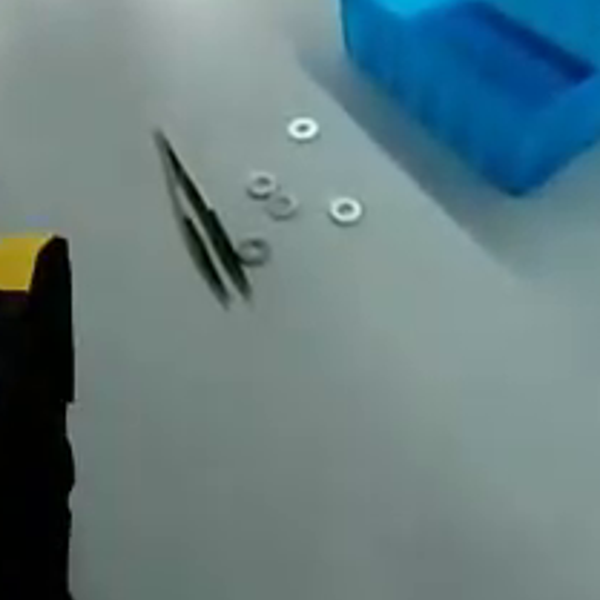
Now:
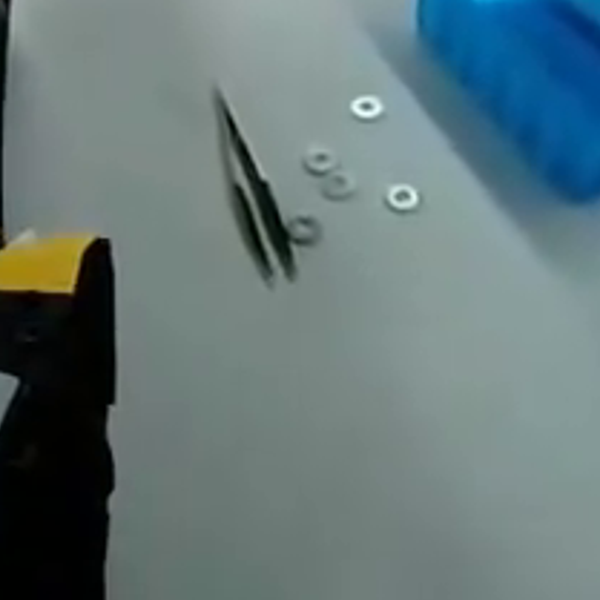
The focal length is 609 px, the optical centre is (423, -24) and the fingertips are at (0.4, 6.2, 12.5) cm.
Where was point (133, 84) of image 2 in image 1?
[78, 131]
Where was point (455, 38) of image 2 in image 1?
[381, 53]
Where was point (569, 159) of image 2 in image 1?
[504, 155]
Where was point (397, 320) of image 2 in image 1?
[351, 326]
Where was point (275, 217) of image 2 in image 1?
[225, 243]
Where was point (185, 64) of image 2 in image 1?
[126, 110]
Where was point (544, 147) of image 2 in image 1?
[477, 147]
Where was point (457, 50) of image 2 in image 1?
[385, 64]
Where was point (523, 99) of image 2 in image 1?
[454, 103]
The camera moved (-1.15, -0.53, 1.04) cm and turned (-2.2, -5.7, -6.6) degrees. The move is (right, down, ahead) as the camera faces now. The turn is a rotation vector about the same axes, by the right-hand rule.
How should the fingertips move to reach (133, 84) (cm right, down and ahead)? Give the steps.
Same point in image 1: (78, 131)
Lens distortion: too large to triangulate
Estimated depth ≈ 30.4 cm
Right of the camera ≈ -15.9 cm
Down from the camera ≈ 6.0 cm
From the fingertips = (right, down, depth) − fingertips = (-15.9, 6.0, 30.4) − (0.4, 6.2, 12.5) = (-16.3, -0.2, 17.9) cm
Between the fingers? no
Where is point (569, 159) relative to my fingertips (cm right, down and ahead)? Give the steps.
Same point in image 1: (504, 155)
Lens distortion: too large to triangulate
Estimated depth ≈ 25.3 cm
Right of the camera ≈ 6.4 cm
Down from the camera ≈ 8.0 cm
From the fingertips = (right, down, depth) − fingertips = (6.4, 8.0, 25.3) − (0.4, 6.2, 12.5) = (6.0, 1.8, 12.8) cm
Between the fingers? no
